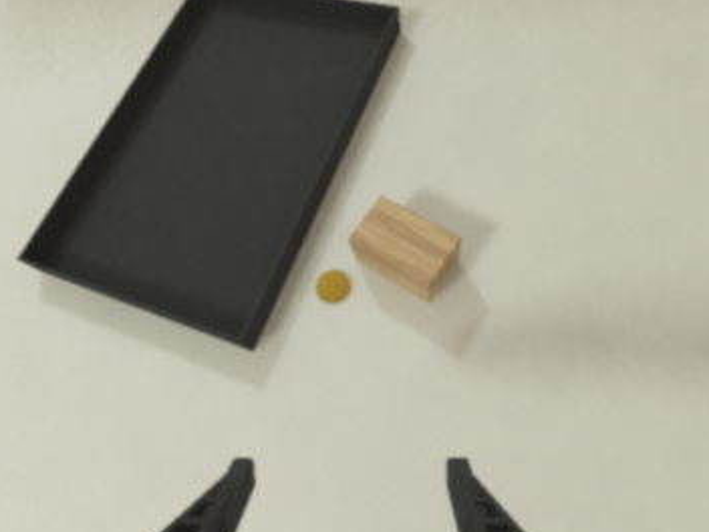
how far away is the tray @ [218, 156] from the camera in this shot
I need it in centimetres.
34.2 centimetres
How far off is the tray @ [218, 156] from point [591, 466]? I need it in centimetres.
31.2 centimetres
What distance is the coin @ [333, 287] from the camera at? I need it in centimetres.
28.6 centimetres
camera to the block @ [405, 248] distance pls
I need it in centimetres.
25.6 centimetres
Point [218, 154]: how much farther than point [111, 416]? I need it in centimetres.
6.7 centimetres
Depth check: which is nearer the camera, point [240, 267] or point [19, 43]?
point [240, 267]
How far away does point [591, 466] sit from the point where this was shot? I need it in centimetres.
22.3 centimetres
